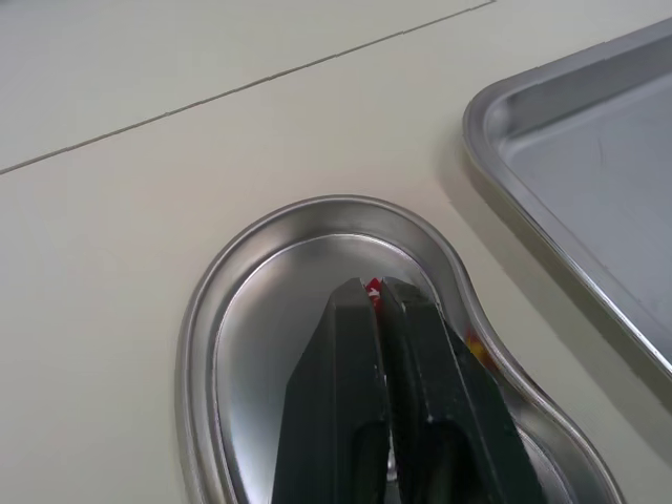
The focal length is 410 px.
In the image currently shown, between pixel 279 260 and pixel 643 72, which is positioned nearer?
pixel 279 260

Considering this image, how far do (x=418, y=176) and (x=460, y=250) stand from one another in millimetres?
47

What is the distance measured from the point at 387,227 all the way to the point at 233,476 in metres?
0.111

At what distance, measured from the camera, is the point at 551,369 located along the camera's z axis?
0.158m

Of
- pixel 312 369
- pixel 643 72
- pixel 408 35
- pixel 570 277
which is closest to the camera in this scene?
pixel 312 369

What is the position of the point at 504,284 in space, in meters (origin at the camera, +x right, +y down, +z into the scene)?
(0.072, 0.013, 0.179)

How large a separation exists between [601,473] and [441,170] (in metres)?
0.145

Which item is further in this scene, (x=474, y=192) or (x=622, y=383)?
(x=474, y=192)

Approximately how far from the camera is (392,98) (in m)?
0.248

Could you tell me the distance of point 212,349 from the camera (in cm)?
15.8

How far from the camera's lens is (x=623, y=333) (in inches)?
6.37

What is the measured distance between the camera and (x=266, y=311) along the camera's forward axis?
0.173 meters

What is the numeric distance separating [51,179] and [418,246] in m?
0.202

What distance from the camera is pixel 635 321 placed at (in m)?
0.142

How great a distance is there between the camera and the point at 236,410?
15.2cm

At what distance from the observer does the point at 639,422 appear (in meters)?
0.146

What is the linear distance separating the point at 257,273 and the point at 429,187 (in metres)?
0.096

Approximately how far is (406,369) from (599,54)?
9.57 inches

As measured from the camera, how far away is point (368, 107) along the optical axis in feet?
0.801

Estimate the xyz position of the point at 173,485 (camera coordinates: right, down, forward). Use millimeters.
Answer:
(-57, 80, 142)

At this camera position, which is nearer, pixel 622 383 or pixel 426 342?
pixel 426 342

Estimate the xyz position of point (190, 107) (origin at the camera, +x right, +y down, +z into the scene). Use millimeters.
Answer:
(-90, -89, 252)

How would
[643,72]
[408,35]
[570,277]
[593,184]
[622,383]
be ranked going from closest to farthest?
[622,383] < [570,277] < [593,184] < [643,72] < [408,35]
